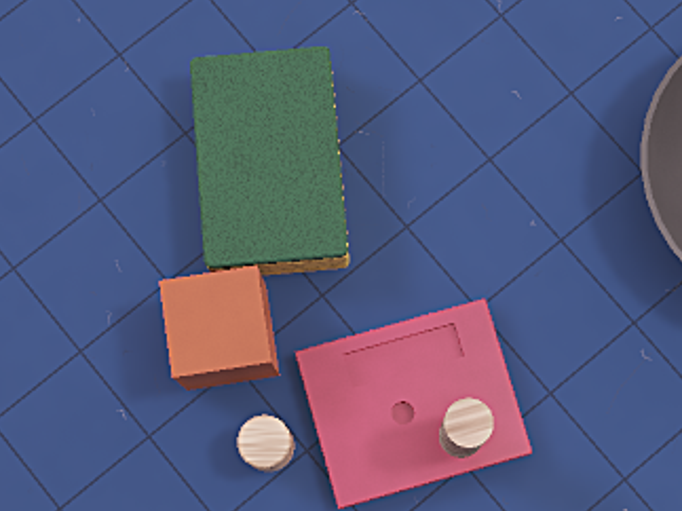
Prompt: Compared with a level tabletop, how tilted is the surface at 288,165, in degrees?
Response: 0

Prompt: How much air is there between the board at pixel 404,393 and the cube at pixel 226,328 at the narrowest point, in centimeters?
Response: 1

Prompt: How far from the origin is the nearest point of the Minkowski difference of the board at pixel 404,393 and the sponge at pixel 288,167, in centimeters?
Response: 4

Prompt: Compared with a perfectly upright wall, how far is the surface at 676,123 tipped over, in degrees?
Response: 44

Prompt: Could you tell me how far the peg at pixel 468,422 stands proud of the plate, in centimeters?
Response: 6

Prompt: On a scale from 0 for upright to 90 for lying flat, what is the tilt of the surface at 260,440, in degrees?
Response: 90

